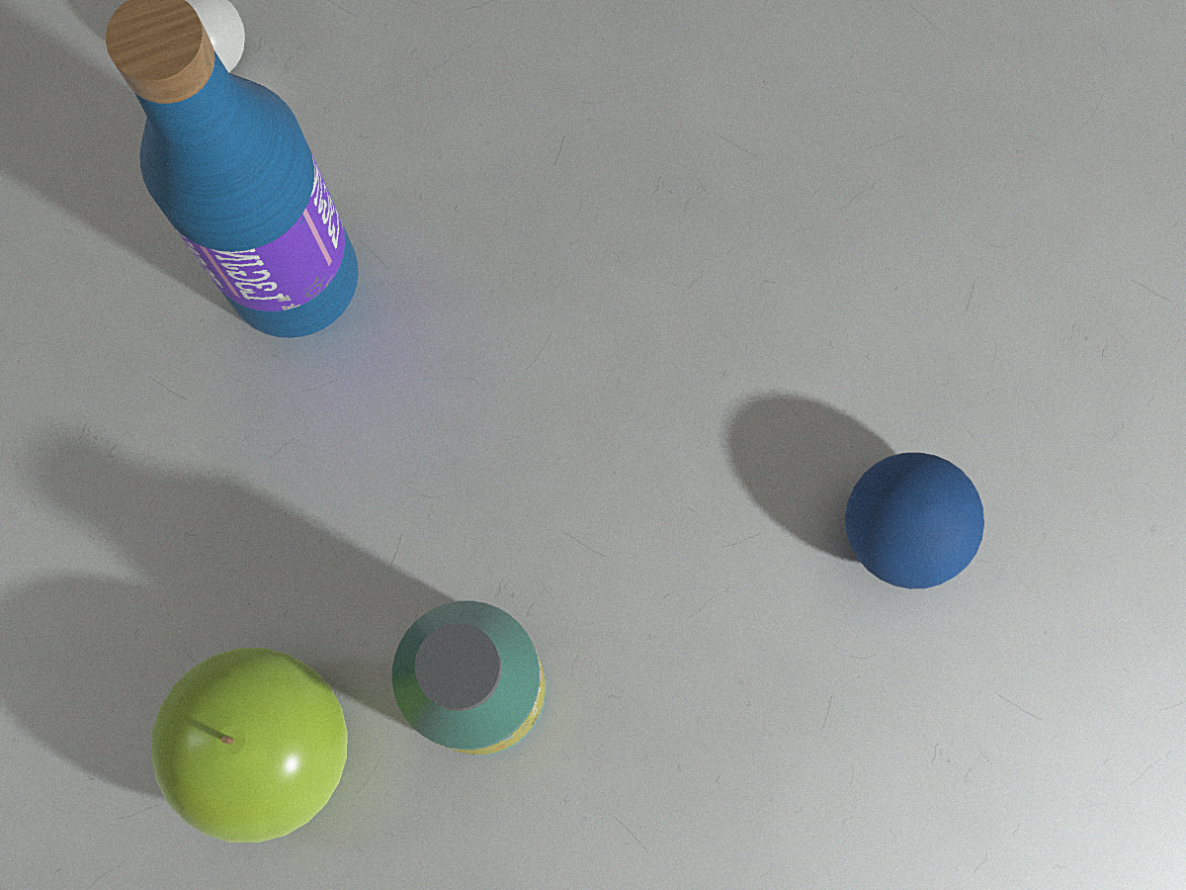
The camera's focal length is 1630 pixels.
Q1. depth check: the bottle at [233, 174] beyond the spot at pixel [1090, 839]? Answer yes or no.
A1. no

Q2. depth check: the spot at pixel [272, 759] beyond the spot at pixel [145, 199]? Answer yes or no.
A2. no

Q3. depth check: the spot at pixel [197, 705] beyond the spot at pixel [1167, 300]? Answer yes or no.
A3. no

